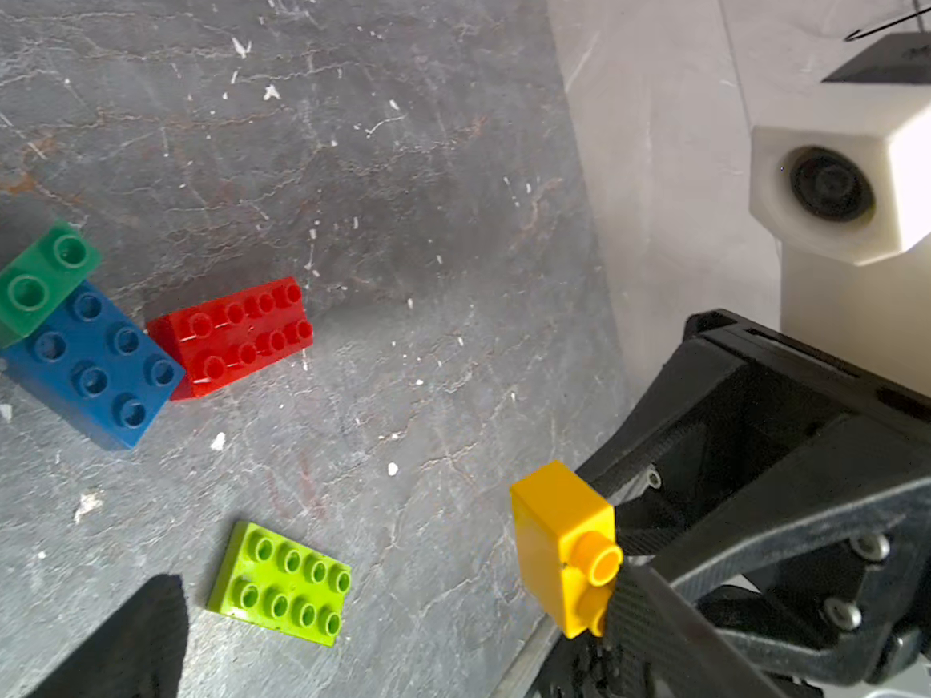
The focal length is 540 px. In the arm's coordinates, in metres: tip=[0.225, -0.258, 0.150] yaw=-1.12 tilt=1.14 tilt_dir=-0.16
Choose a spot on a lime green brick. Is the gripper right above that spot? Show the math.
Lime green brick: pixel (283, 586)
Going straight down, the gripper lands at: (76, 572)
Error right in the image: about 0.079 m
Error up in the image: about -0.008 m
Image right, in the arm's axes = (cos(yaw), sin(yaw)) = (cos(-1.12), sin(-1.12)) = (0.436, -0.900)
Image up, in the arm's axes = (-sin(yaw), cos(yaw)) = (0.900, 0.436)
Move = error right * image right + error up * image up = 0.079 * (0.436, -0.900) + (-0.008) * (0.900, 0.436) = (0.027, -0.075) m
New position = tip + move = (0.225, -0.258) + (0.027, -0.075) = (0.252, -0.333) m
Distance to move = sqrt(0.027^2 + (-0.075)^2) = 0.080 m
Lined up (within 0.02 m)? 0.080 >= 0.02, so no
